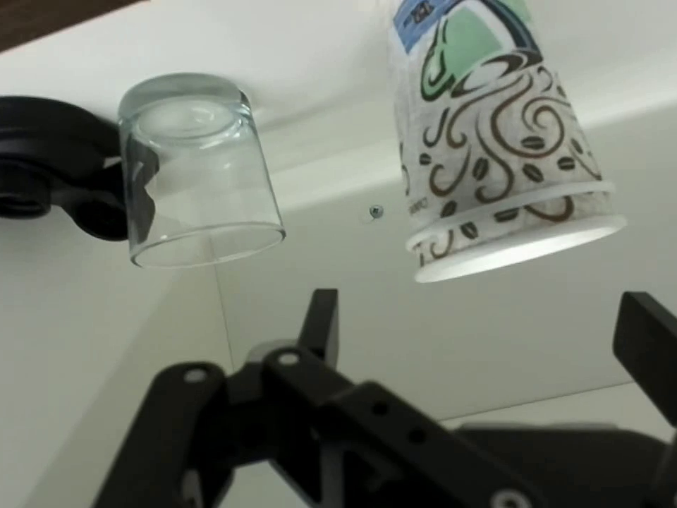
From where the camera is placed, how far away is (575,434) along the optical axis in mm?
91

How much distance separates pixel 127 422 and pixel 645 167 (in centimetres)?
46.0

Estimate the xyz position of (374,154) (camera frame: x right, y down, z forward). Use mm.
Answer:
(31, -84, 435)

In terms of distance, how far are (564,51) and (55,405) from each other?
1.236 feet

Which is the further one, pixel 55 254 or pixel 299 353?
pixel 55 254

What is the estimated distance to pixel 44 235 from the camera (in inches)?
13.27

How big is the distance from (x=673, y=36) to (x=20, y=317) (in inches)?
17.12

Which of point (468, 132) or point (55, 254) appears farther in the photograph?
point (55, 254)

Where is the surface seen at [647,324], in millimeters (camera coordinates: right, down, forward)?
(84, 19, 135)

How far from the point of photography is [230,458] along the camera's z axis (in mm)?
115

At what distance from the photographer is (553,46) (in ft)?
1.01

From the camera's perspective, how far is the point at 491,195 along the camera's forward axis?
0.18 metres

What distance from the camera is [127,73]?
0.852 feet

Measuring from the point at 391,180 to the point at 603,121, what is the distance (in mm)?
197

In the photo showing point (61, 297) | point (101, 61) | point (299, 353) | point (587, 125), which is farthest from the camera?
point (587, 125)

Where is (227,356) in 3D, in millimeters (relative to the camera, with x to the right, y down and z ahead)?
(-106, 99, 510)

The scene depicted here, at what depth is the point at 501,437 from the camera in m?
0.09

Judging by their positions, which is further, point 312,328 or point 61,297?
point 61,297

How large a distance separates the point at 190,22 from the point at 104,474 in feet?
0.92

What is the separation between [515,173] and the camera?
18.0 cm

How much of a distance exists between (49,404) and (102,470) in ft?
0.20

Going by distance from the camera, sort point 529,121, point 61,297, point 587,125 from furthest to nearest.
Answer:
1. point 587,125
2. point 61,297
3. point 529,121

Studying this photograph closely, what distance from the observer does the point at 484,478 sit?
0.07 meters
